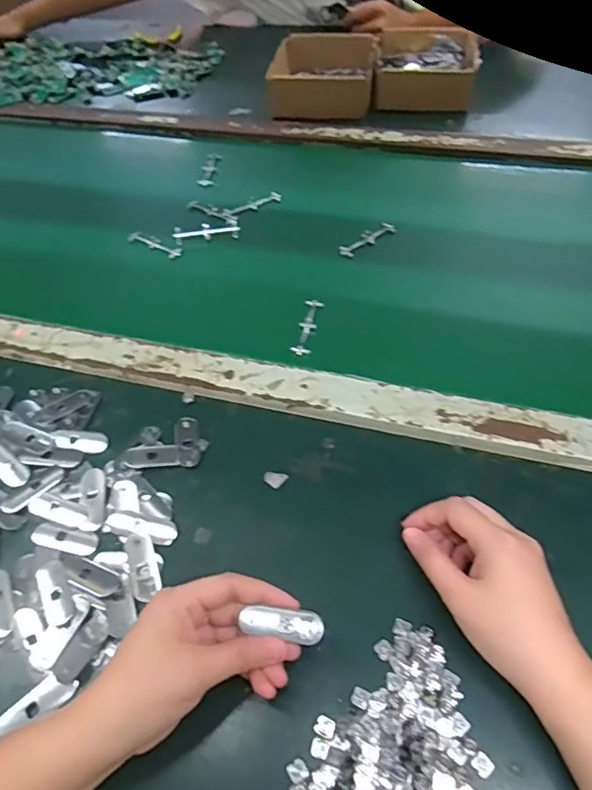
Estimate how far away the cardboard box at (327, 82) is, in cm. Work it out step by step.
Edge pixels: (265, 75), (373, 75)
Physical size ~ 16.0 cm
Size in pixels = 373 - 265 = 108 px
Focal length ~ 540 px
Distance from the camera = focal length * physical size / size in pixels = 540 * 16.0 / 108 = 80.0 cm
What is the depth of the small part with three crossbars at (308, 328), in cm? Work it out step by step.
Edge pixels: (316, 300), (298, 356)
Physical size ~ 5.8 cm
Size in pixels = sqrt((316 - 298)**2 + (356 - 300)**2) = 59 px
Distance from the camera = focal length * physical size / size in pixels = 540 * 5.8 / 59 = 53.1 cm
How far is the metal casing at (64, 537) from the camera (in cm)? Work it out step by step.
Edge pixels: (32, 532), (97, 547)
Physical size ~ 5.0 cm
Size in pixels = sqrt((97 - 32)**2 + (547 - 532)**2) = 67 px
Distance from the camera = focal length * physical size / size in pixels = 540 * 5.0 / 67 = 40.3 cm
